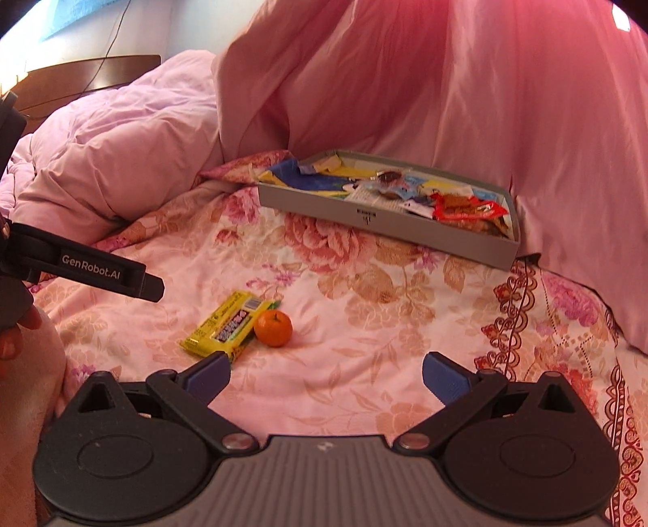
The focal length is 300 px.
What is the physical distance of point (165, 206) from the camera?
472mm

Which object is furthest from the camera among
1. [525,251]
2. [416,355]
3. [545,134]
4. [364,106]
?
[364,106]

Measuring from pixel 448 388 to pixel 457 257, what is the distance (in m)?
0.26

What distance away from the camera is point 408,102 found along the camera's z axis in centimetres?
55.5

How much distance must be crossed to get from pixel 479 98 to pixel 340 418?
0.53 meters

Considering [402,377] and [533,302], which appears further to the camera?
[533,302]

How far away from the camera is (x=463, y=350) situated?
280 mm

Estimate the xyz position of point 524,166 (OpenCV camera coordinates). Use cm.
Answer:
(36.8, -21.5, 44.3)

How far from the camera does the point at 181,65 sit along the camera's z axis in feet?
1.98

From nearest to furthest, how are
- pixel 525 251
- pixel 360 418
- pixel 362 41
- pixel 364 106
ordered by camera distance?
1. pixel 360 418
2. pixel 525 251
3. pixel 362 41
4. pixel 364 106

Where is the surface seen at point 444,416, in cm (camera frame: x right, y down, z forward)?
(2.9, 3.3, 6.5)

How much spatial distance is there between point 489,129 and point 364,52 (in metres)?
0.28

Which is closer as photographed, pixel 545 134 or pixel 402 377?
pixel 402 377

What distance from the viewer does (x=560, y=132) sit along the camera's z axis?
0.38 meters

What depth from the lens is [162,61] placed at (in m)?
1.01

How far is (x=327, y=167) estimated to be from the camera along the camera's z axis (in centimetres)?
54.0

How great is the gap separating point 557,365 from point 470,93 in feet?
1.46

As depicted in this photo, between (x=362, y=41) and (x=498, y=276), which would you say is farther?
(x=362, y=41)

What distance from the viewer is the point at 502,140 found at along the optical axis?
418 millimetres

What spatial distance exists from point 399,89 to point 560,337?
0.59m

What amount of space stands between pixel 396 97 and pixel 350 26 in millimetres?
219

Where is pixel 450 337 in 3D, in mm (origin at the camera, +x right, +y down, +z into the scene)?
(130, 58, 297)

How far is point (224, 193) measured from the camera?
510 mm
